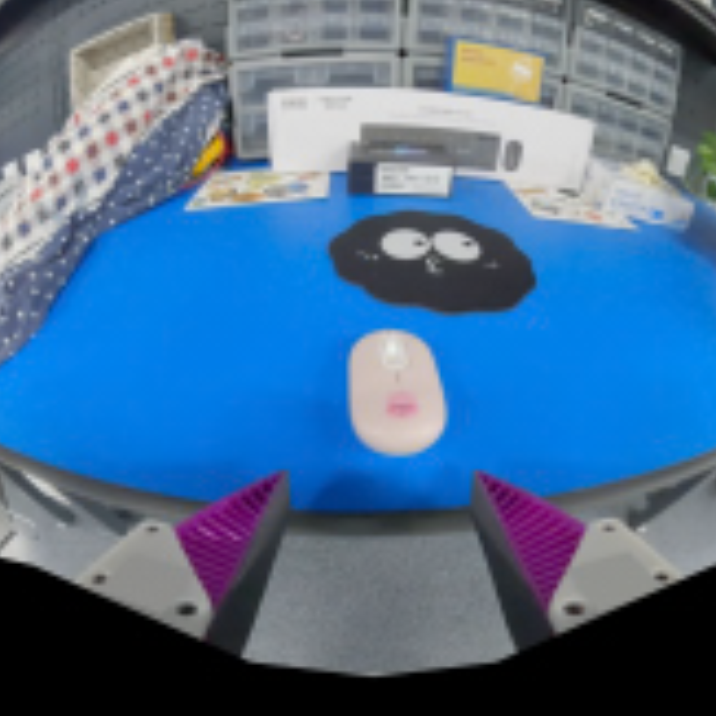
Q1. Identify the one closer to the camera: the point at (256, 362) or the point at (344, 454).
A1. point at (344, 454)

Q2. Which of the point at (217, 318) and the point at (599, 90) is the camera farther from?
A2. point at (599, 90)

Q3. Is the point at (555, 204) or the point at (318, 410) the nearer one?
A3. point at (318, 410)

